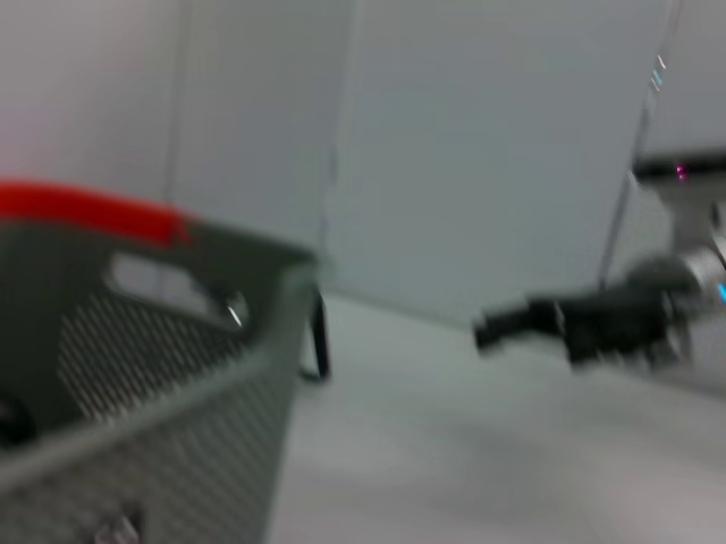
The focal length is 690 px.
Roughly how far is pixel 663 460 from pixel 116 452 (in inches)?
21.26

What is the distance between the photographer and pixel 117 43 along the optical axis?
0.55m

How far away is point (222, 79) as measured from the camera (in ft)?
2.25

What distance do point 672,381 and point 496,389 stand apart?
25.4 cm

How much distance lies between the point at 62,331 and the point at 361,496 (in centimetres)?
23.8

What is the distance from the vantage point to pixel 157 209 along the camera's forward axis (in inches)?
17.63

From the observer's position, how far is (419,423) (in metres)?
0.63

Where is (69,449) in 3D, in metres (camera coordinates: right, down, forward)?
(-0.088, 0.054, 0.216)

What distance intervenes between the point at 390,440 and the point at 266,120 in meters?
0.39

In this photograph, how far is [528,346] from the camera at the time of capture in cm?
89.2

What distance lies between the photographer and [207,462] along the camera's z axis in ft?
1.00

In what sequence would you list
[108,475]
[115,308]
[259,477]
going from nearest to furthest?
[108,475] → [259,477] → [115,308]

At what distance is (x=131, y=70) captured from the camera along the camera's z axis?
56.9cm

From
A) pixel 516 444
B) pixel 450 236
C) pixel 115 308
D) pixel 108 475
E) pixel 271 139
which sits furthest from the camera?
pixel 450 236

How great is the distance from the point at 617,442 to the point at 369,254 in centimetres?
44.3

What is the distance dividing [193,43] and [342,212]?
1.310 feet

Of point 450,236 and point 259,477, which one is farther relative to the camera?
point 450,236

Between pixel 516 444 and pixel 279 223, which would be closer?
pixel 516 444

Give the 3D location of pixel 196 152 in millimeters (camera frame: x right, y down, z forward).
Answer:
(-154, -121, 673)

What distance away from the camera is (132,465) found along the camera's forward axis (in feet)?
0.83

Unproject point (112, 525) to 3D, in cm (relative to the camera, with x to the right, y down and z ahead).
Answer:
(-8.8, 9.1, 25.4)

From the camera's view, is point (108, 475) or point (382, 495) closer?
point (108, 475)

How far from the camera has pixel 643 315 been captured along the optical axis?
0.47 metres
